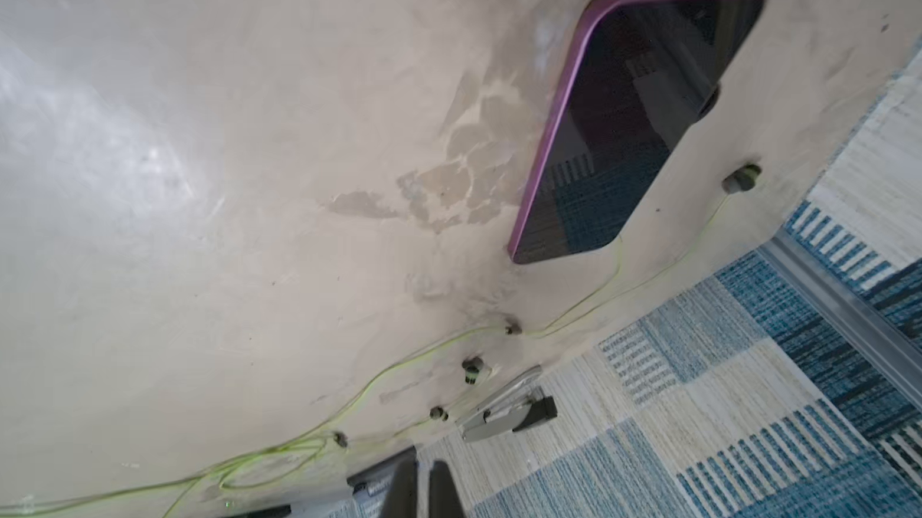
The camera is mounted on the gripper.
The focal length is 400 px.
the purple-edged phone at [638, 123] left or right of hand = right
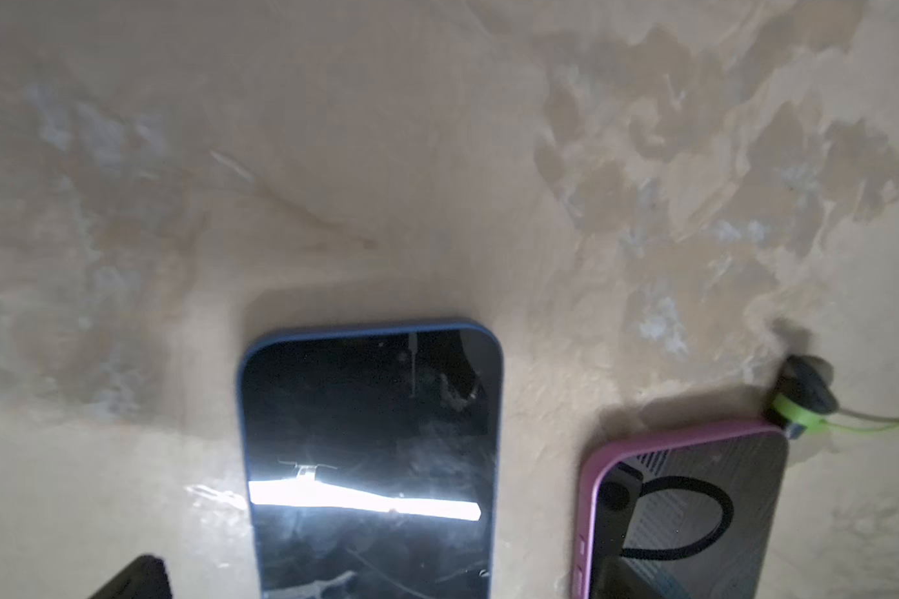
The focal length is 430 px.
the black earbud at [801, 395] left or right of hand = right
